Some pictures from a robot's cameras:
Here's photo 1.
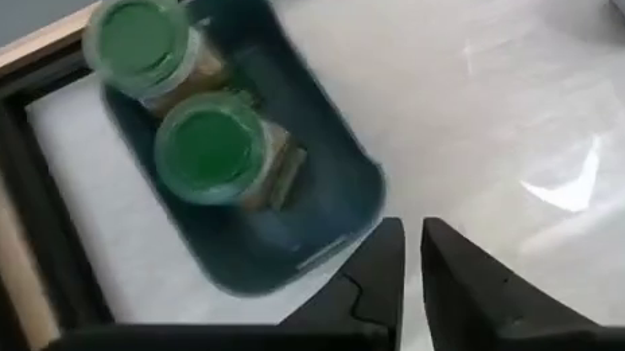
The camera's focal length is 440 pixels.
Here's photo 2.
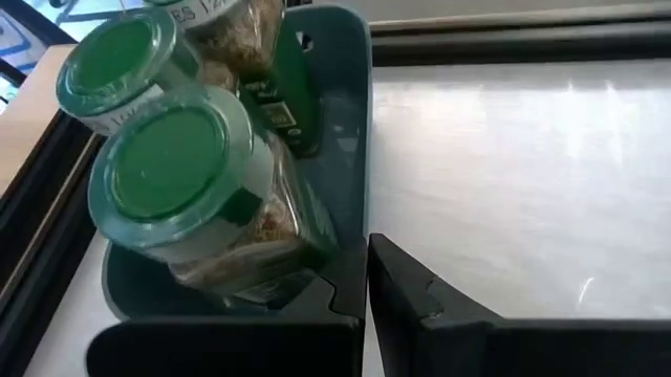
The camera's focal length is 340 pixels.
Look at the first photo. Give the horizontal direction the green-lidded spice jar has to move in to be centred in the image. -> Right.
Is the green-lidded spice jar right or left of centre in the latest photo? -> Left.
